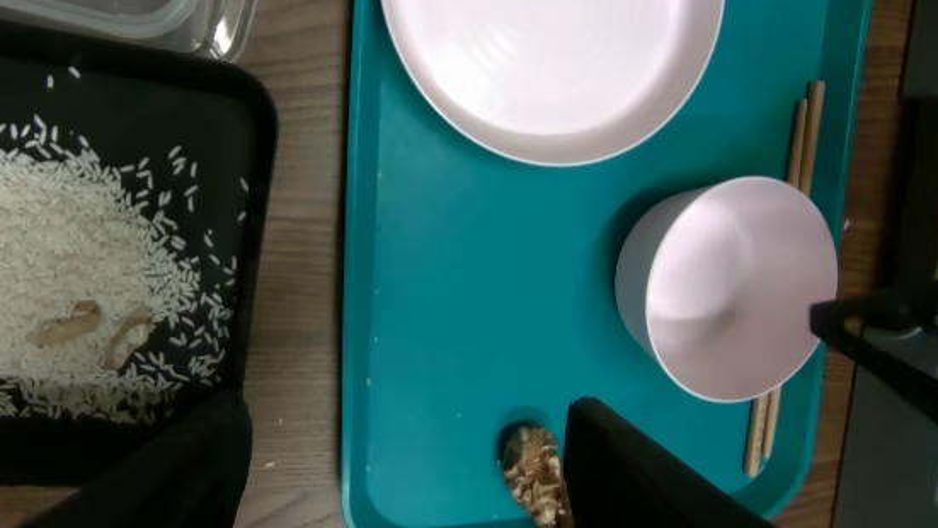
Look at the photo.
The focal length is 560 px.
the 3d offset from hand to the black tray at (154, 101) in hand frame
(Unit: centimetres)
Left by 11.8 cm, up by 1.1 cm, forward by 18.3 cm

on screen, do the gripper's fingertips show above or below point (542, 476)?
Above

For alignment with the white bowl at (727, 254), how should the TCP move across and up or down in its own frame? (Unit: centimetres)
Right by 19.0 cm, down by 8.9 cm

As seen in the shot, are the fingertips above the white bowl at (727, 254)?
No

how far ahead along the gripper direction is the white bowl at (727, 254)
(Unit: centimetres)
21.6 cm

